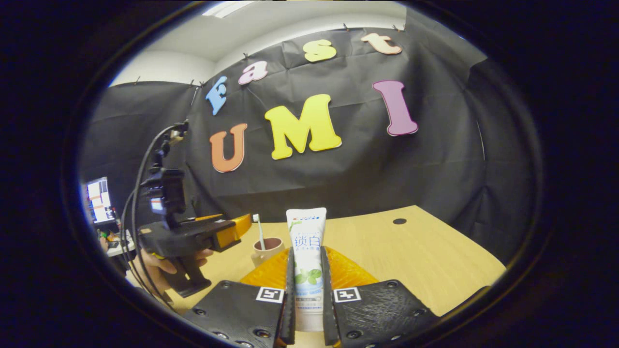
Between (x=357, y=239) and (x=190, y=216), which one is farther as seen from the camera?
(x=190, y=216)

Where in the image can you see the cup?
[268,249]

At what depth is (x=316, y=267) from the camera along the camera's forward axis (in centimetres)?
9.8

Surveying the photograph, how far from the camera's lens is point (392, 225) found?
0.502 metres

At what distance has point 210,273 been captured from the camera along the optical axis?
1.022 ft

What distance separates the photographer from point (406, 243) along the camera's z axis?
1.172 ft

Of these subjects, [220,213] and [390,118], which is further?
[220,213]

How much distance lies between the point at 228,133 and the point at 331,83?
0.720m

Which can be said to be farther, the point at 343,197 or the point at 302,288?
the point at 343,197

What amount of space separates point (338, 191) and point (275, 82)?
81.4cm

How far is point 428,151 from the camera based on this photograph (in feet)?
1.722

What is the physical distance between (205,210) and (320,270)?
1.226m

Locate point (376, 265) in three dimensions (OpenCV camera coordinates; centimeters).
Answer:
(16.6, 24.9, 30.5)

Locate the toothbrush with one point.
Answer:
(259, 231)

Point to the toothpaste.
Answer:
(306, 261)

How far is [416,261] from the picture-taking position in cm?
25.9

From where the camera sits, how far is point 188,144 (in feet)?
3.183

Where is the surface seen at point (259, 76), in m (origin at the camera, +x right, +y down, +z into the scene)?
(-0.351, -0.786, 0.785)

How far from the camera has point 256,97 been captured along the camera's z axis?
800 mm

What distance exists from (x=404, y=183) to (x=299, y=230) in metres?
0.639
